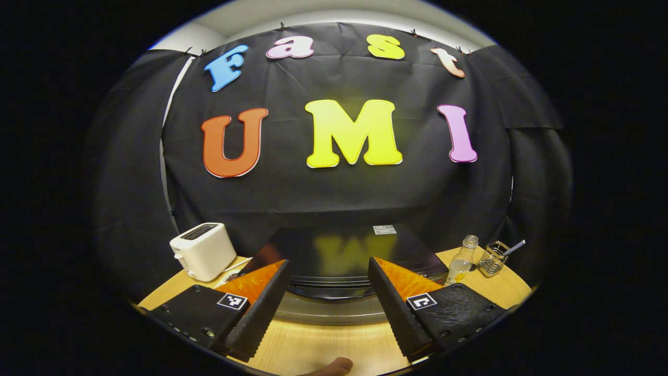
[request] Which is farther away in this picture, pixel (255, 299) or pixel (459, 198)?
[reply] Pixel (459, 198)
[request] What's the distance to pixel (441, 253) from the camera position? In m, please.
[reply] Approx. 0.515 m
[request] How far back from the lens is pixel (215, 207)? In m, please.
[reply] Approx. 0.562 m
